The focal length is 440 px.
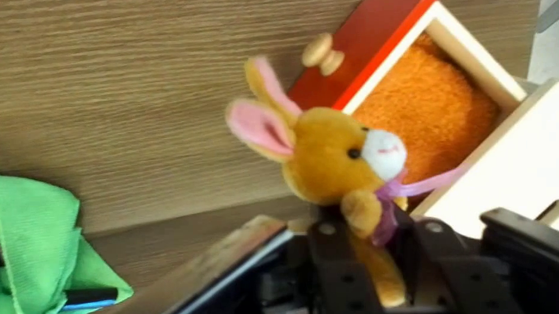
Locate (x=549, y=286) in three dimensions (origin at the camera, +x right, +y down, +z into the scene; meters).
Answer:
(0.067, 0.032, 0.108)

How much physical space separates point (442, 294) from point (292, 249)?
40 millimetres

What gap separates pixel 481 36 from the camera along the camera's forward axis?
0.346 metres

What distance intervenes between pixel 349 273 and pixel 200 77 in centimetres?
24.0

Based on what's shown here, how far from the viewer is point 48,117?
0.304 m

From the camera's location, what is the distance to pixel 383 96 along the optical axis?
277 millimetres

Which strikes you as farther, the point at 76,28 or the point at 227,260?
the point at 76,28

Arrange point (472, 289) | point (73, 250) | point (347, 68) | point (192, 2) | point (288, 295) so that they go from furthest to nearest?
point (73, 250) > point (192, 2) > point (347, 68) > point (288, 295) > point (472, 289)

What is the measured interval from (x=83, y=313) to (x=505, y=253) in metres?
0.328

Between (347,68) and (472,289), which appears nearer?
(472,289)

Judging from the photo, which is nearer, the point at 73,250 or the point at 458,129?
the point at 458,129

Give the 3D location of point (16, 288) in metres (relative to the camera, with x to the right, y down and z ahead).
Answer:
(-0.172, 0.086, 0.286)

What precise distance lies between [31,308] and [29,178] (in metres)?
0.092

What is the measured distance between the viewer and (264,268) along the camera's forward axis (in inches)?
4.37

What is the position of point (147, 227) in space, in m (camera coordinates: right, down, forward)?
(-0.107, 0.057, 0.355)

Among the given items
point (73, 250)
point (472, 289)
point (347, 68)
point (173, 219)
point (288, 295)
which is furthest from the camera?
point (173, 219)

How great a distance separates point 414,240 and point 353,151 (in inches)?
1.48

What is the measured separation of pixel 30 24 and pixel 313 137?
0.227 m

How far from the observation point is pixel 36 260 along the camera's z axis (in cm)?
29.4

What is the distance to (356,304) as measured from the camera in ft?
0.296

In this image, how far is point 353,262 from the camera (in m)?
0.105

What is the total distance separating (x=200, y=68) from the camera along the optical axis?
0.311 m

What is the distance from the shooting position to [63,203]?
31.1 centimetres
